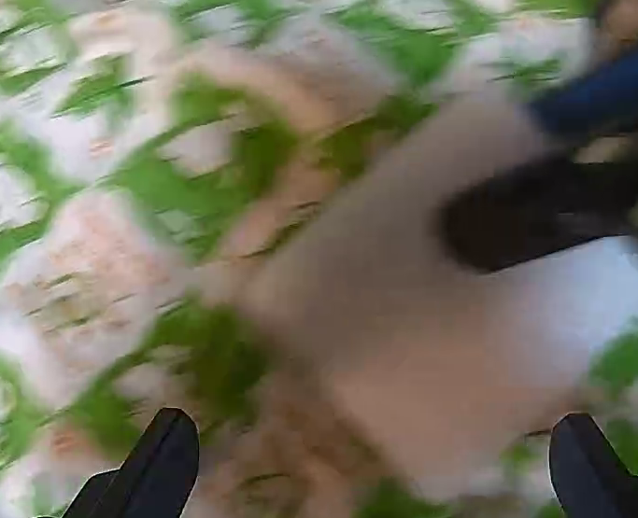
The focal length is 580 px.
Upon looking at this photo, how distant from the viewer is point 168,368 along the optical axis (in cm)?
14.5

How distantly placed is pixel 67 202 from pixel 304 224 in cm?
7.0

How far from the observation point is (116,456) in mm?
137

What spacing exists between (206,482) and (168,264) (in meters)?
0.06

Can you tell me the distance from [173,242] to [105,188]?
27 mm

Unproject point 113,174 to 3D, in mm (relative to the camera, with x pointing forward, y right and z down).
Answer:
(158, -59, -25)

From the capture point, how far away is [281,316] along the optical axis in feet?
0.49

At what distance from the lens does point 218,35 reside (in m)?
0.17

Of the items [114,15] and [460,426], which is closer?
[460,426]

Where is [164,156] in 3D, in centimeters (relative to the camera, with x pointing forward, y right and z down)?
(15.9, -4.4, -2.9)

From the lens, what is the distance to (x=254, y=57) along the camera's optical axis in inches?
6.57

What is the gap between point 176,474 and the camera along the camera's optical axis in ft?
0.33

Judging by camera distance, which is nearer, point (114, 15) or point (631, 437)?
point (631, 437)

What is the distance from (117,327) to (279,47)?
96 mm

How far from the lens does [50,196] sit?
0.16 m

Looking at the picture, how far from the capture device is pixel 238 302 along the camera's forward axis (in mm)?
150

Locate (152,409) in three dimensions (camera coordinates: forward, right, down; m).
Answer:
(0.142, -0.044, 0.038)

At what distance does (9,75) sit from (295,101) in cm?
9.8

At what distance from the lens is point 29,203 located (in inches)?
6.13

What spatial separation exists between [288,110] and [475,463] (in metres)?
0.11

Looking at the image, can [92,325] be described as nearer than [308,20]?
Yes
